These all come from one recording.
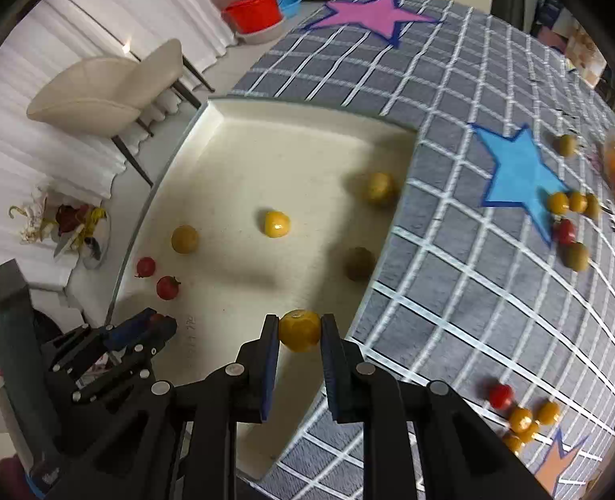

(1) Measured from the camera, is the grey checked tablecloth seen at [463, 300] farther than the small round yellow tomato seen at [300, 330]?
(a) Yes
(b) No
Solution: (a)
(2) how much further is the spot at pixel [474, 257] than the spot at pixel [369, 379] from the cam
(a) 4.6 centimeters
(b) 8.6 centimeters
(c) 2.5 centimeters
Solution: (b)
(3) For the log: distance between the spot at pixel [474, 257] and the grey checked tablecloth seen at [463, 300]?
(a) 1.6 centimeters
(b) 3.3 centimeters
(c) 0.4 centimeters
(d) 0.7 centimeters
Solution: (b)
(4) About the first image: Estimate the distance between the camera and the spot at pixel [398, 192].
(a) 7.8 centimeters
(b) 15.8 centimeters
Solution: (b)
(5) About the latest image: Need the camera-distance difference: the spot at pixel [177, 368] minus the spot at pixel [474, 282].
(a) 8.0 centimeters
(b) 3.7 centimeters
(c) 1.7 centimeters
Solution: (b)
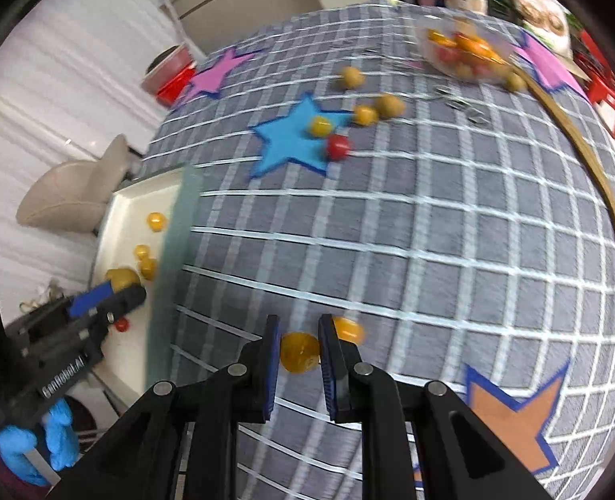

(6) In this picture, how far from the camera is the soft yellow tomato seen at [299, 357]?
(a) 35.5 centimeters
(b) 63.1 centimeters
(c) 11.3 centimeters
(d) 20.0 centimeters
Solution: (c)
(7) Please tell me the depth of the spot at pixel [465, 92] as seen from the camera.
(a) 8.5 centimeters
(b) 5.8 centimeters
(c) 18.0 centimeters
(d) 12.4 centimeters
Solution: (c)
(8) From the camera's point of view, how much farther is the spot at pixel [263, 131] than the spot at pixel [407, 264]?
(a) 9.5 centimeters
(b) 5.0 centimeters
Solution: (a)
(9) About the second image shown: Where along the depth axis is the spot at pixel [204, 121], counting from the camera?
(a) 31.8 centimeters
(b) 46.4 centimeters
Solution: (a)
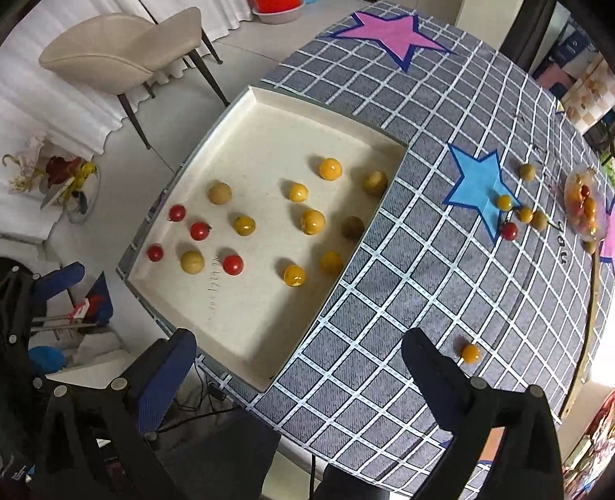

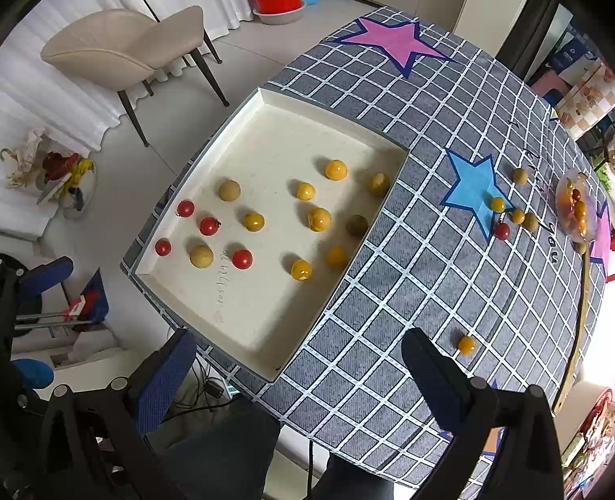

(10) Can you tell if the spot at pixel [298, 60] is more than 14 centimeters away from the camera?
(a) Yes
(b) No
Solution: (a)
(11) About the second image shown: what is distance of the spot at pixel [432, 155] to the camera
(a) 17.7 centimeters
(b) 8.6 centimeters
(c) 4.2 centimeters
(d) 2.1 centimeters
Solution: (a)
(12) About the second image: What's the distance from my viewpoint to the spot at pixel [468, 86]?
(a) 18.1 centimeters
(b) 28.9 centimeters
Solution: (a)
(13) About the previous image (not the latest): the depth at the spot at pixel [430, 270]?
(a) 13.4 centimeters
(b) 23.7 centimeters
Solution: (b)
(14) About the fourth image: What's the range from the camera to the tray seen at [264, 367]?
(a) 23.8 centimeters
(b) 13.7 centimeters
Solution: (a)
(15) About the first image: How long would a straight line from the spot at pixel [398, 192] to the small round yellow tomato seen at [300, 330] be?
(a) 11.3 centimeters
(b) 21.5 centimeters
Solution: (a)
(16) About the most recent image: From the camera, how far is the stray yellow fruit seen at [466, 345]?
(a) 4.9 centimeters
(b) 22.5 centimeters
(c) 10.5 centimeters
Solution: (b)
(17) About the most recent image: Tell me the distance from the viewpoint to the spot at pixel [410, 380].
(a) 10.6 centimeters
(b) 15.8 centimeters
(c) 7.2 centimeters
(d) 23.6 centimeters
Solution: (d)
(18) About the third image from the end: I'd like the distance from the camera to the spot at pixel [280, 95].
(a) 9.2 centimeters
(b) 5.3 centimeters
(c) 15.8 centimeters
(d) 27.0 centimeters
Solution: (d)
